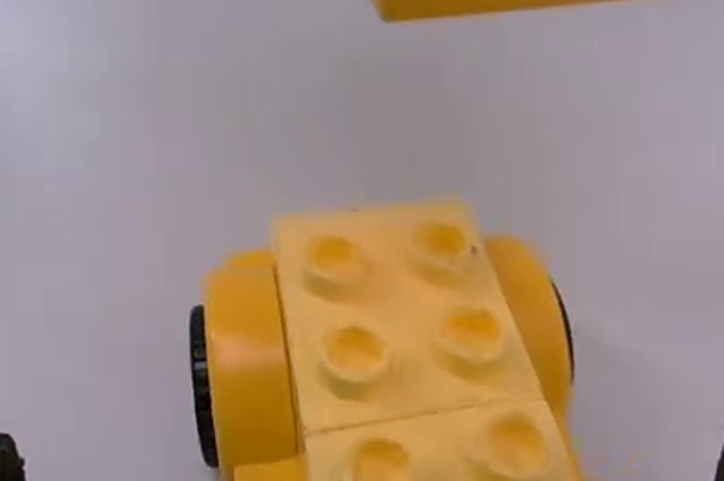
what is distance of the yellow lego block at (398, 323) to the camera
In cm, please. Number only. 10.1
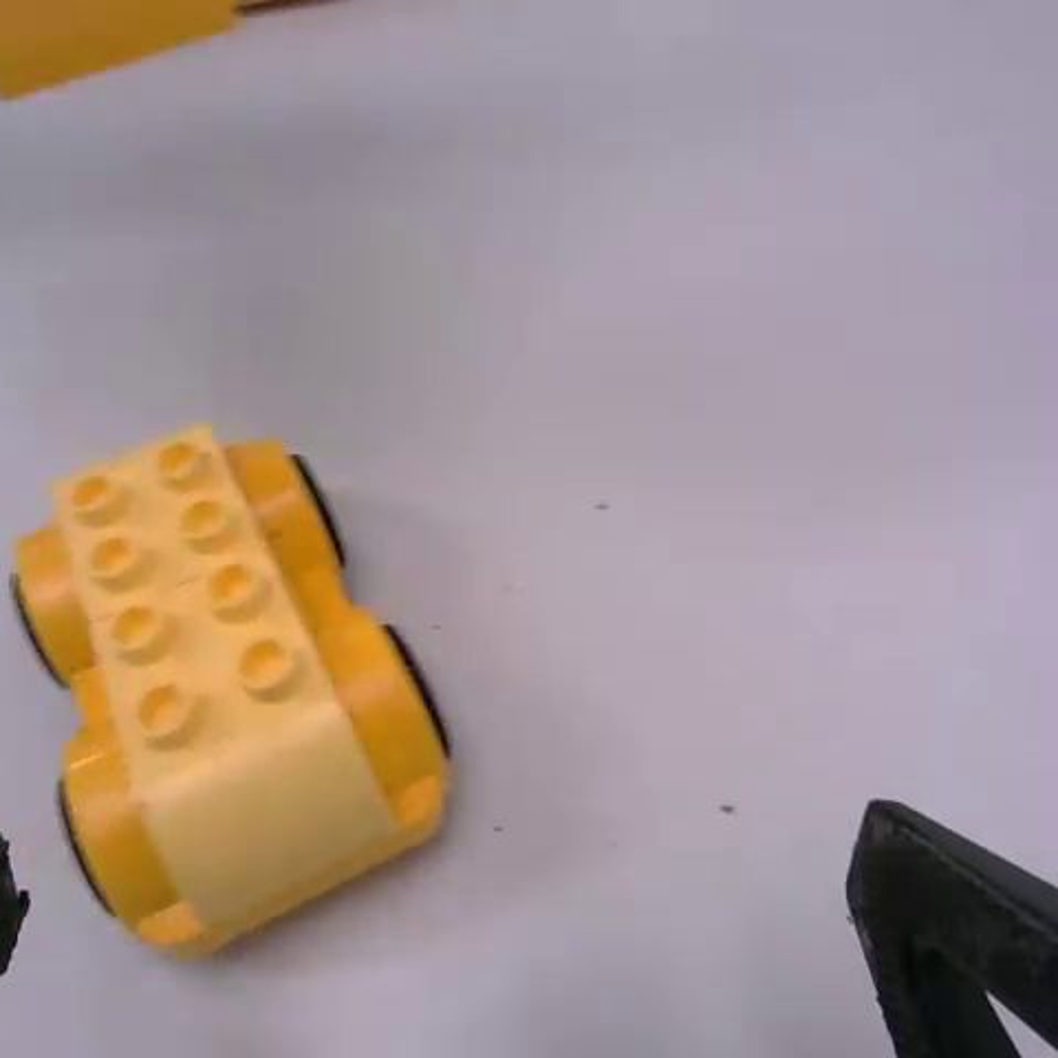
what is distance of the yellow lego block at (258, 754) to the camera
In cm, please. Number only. 12.8
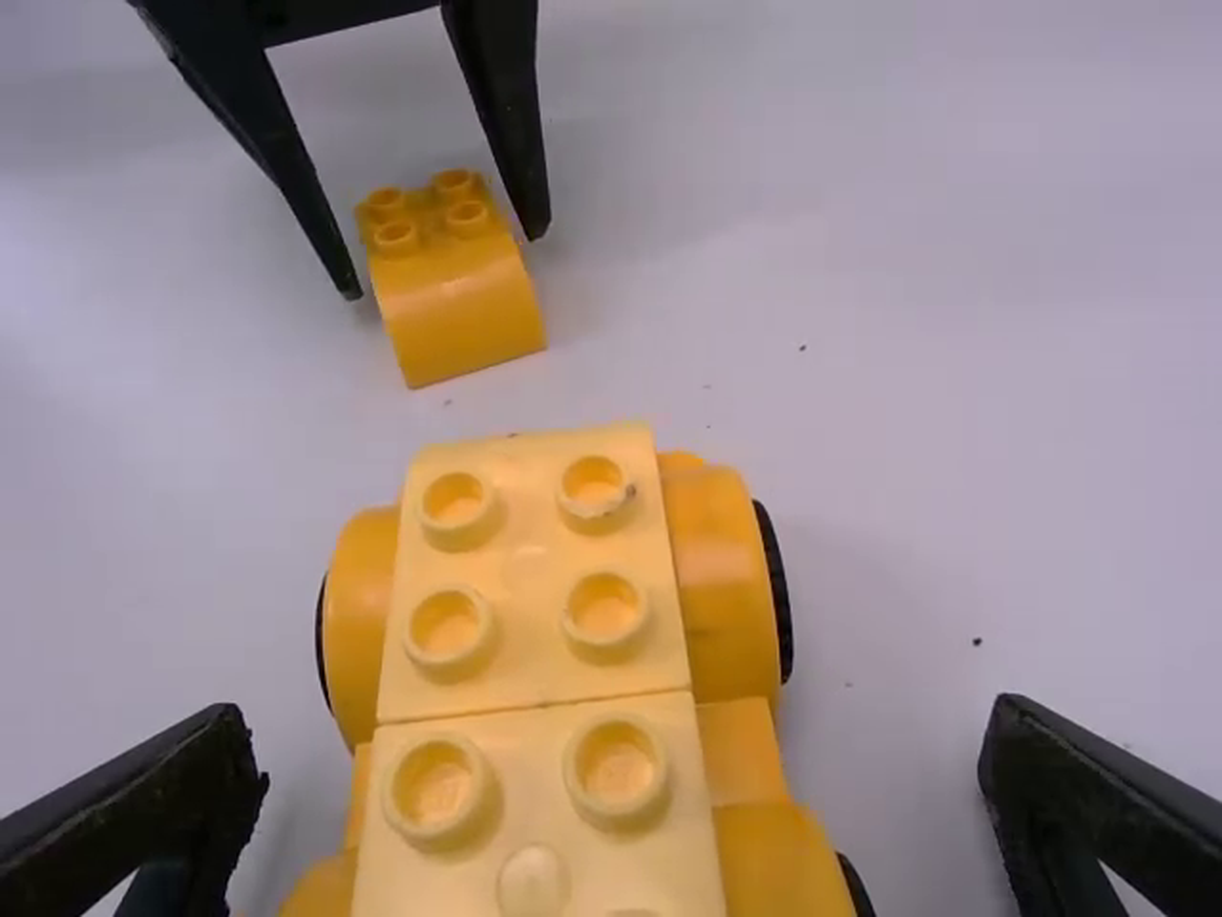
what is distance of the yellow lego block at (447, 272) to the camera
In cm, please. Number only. 16.0
